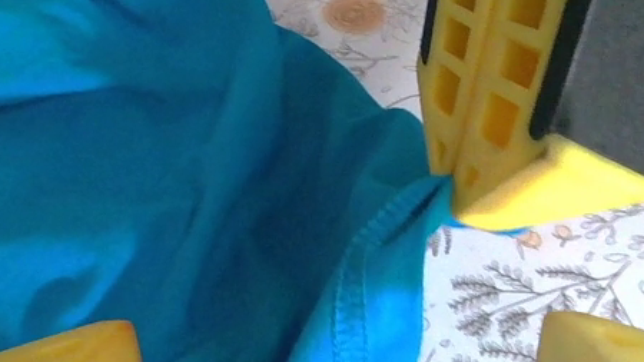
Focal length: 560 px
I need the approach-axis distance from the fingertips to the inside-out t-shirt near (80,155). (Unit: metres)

About 0.162 m along the axis.

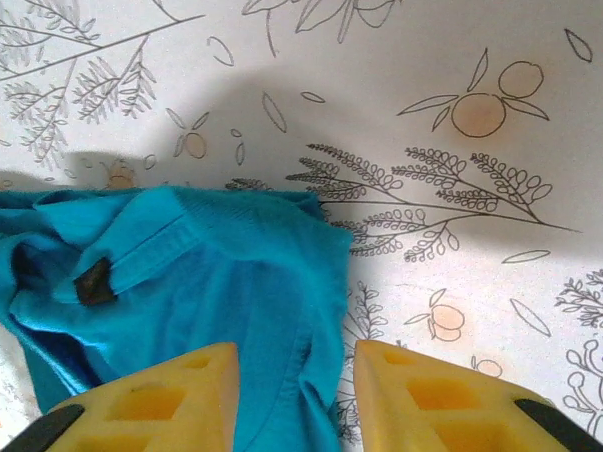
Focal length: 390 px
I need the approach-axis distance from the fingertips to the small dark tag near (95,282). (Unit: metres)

About 0.049 m along the axis.

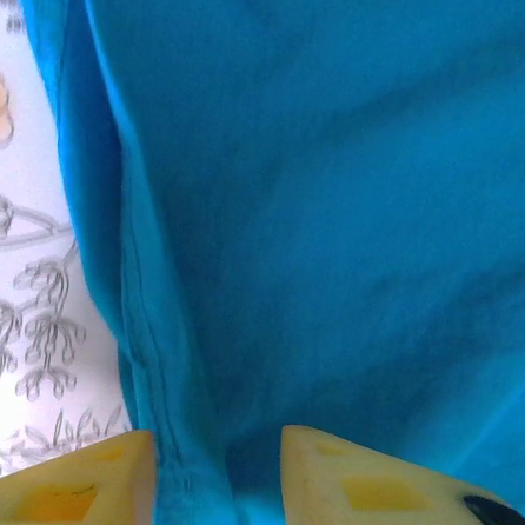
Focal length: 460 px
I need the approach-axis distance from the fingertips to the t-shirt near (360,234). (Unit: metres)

About 0.044 m along the axis.

